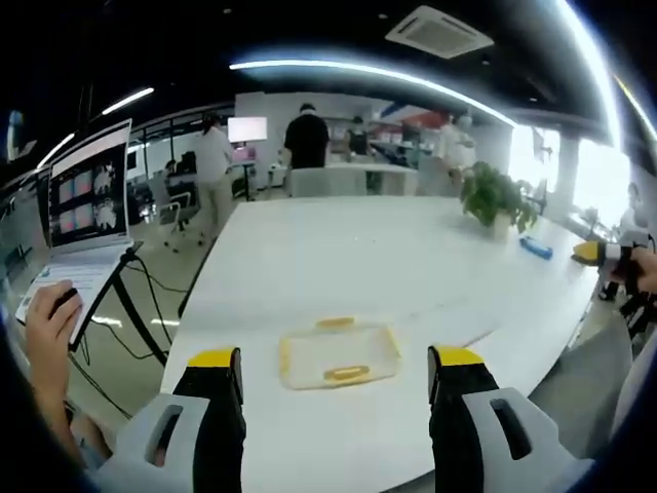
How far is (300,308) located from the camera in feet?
1.347

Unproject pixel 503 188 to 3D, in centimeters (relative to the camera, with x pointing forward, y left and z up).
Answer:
(65.2, -66.8, 23.5)

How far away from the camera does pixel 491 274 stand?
50.6 centimetres

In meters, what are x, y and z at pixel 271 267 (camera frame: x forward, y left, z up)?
(0.545, 0.163, -0.051)

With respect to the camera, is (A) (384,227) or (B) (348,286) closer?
(B) (348,286)

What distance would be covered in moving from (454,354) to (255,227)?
2.658ft

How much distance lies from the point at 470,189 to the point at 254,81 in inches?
158.57

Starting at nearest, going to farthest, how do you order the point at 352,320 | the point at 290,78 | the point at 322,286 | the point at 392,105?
the point at 352,320
the point at 322,286
the point at 290,78
the point at 392,105

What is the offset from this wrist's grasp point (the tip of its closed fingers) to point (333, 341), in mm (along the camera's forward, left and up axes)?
(214, 1, -104)

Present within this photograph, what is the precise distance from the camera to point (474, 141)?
1334mm

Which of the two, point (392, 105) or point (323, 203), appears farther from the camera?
point (392, 105)

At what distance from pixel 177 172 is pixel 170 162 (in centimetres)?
32.0

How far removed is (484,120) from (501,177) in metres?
4.597

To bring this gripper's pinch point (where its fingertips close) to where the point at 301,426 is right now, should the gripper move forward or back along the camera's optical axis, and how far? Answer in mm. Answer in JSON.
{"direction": "forward", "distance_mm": 78}

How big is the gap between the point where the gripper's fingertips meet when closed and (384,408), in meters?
0.202

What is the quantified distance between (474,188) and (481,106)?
4.048m

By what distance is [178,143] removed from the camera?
10.339ft

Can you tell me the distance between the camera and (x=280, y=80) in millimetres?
3010

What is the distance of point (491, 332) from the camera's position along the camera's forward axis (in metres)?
0.322

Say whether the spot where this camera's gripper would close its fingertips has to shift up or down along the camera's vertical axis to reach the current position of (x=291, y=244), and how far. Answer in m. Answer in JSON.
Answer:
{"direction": "up", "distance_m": 0.059}

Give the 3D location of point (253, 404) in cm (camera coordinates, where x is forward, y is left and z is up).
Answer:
(22.4, 11.1, -21.1)

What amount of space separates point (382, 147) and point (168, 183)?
3.950 m

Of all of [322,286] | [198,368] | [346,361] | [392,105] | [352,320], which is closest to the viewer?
[198,368]

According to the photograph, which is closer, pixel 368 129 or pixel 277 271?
pixel 277 271

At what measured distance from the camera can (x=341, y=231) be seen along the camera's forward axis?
766 mm

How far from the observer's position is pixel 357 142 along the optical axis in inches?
125.42

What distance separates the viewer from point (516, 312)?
0.357 metres
